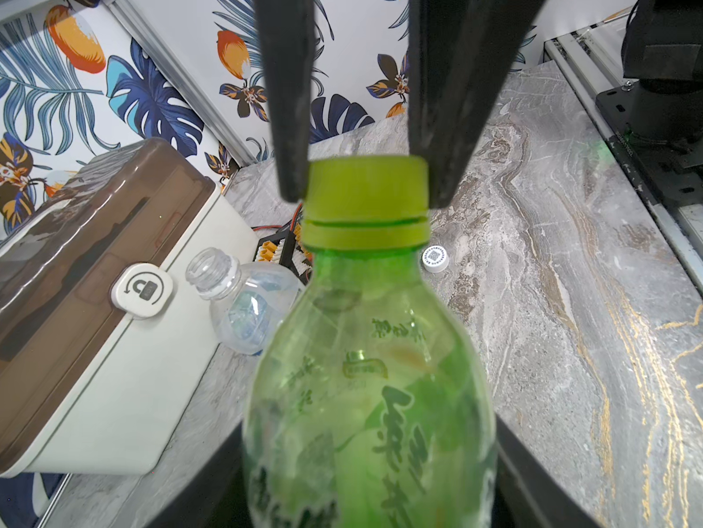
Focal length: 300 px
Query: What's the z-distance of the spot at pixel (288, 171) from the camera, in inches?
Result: 2.5 inches
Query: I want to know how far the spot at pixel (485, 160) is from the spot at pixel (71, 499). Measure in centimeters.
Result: 67.7 centimeters
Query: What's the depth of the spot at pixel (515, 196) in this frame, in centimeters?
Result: 35.9 centimeters
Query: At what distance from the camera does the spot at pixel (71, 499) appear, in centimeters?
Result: 40.7 centimeters
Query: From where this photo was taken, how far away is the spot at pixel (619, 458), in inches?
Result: 8.0 inches
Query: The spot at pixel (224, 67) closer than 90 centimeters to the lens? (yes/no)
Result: yes
